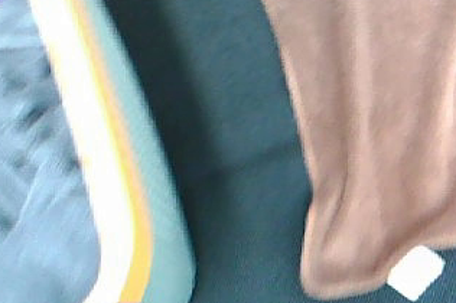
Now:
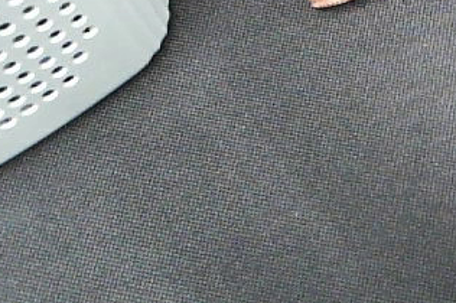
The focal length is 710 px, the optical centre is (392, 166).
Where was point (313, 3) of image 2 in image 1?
[306, 294]
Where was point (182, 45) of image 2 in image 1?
out of view
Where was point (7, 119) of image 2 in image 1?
out of view
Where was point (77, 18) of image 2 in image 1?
out of view
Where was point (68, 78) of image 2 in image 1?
out of view
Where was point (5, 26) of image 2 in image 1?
out of view
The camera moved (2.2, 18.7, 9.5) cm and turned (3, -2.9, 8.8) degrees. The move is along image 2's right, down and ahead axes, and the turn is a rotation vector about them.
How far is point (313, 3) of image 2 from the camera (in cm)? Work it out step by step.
Match in image 1: (306, 294)
Lens distortion: small
With the camera's turn undone = (306, 294) rotated by (-3, 2.9, -8.8) degrees = (365, 341)
Parallax in y = 341 - 3 = 338 px
Pixels from centre = 341 - 166 = 175 px
Depth = (focal length · move down - pixels from centre · move ahead) / parallax = (710 · 18.7 - 175 · 9.5) / 338 = (13277 - 1662.5) / 338 = 11614.5 / 338 = 34.4 cm
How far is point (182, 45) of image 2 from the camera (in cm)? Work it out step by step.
Match in image 1: out of view, so can't triangulate
Depth by eye ≈ 35.1 cm
